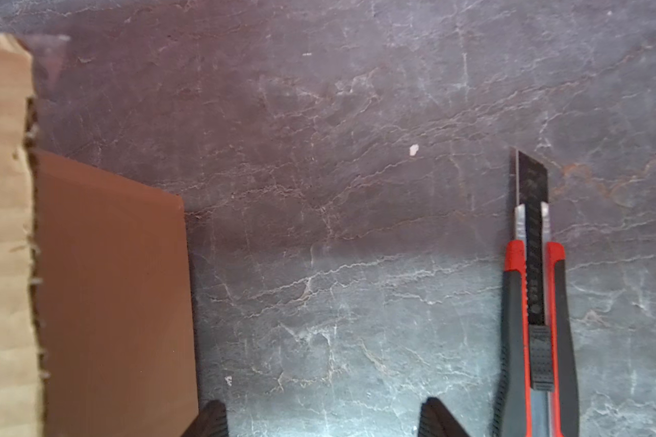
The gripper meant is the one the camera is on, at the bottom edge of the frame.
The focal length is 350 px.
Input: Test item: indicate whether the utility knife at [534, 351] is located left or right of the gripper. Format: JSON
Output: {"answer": "right"}
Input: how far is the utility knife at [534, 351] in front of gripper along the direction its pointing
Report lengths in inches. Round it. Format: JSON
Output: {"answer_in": 3}
